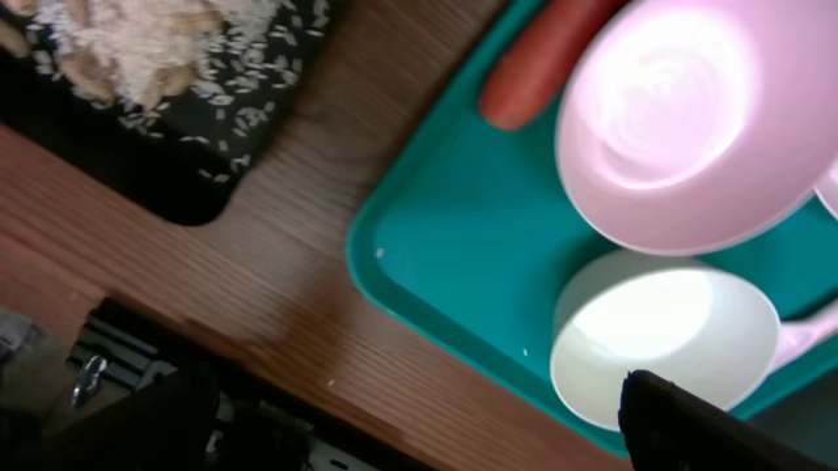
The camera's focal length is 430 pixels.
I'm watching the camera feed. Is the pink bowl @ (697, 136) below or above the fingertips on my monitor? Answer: above
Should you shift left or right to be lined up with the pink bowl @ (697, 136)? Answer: right
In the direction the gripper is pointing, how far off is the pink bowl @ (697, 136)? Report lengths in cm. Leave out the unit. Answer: 14.5
